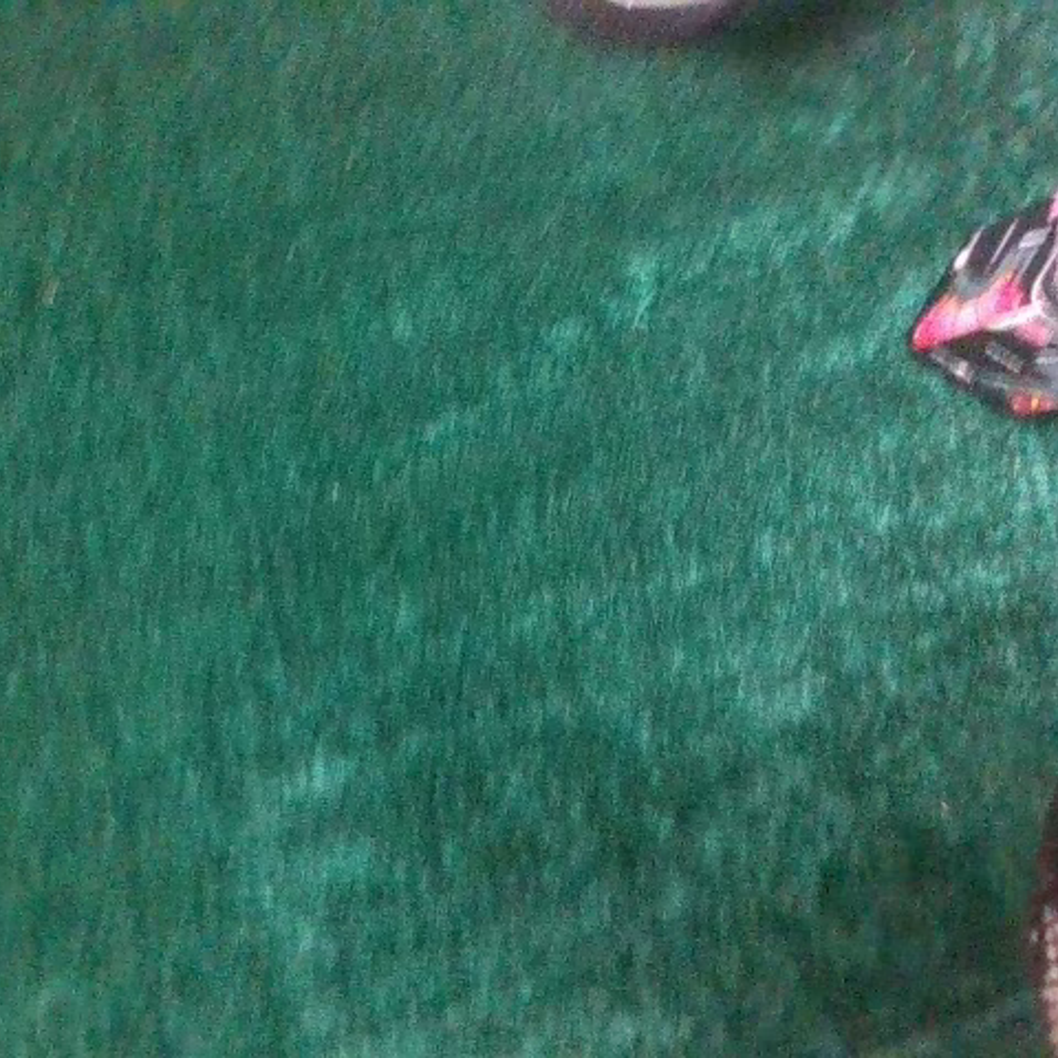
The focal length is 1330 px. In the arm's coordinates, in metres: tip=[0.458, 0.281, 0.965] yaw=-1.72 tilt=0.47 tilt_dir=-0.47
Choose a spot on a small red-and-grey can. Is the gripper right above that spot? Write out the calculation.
Small red-and-grey can: pixel (1045, 309)
Going straight down, the gripper lands at: (322, 681)
Gap right in the image: about 0.168 m
Gap up in the image: about 0.090 m
Image right, in the arm's axes = (cos(yaw), sin(yaw)) = (cos(-1.72), sin(-1.72)) = (-0.149, -0.989)
Image up, in the arm's axes = (-sin(yaw), cos(yaw)) = (0.989, -0.149)
Move = gap right * image right + gap up * image up = 0.168 * (-0.149, -0.989) + 0.090 * (0.989, -0.149) = (0.064, -0.180) m
Target = tip + move = (0.458, 0.281) + (0.064, -0.180) = (0.522, 0.101) m
Distance to move = sqrt(0.064^2 + (-0.180)^2) = 0.191 m
Lined up (within 0.02 m)? 0.191 >= 0.02, so no
